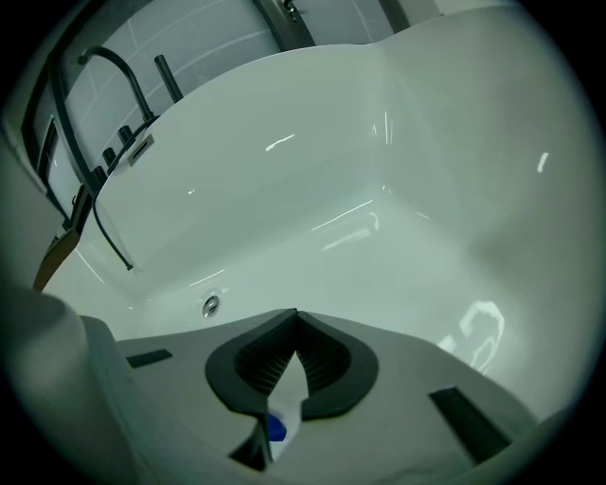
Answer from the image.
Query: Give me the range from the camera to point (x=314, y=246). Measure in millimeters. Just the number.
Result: 334
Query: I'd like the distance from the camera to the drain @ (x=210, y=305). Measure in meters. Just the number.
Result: 0.31
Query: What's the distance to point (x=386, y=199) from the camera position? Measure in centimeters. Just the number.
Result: 33
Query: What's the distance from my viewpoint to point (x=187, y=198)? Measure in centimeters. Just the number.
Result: 29
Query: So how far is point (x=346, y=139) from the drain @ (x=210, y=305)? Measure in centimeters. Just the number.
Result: 52
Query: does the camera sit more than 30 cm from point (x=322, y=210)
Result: Yes
